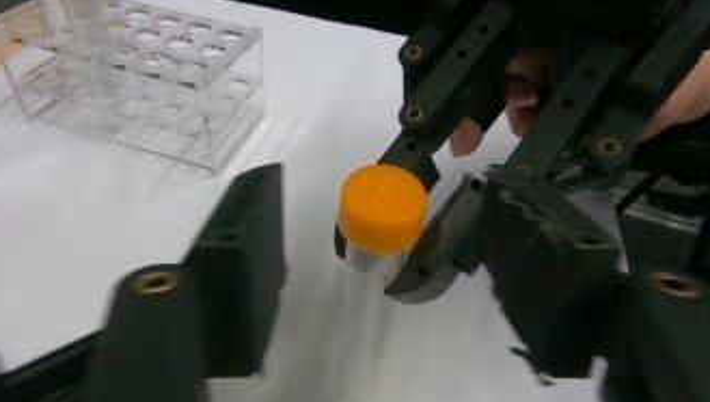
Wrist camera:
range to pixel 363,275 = 5.0 inches.
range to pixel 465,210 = 5.1 inches.
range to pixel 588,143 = 4.9 inches.
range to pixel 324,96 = 15.5 inches.
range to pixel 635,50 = 5.1 inches.
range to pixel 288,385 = 8.8 inches.
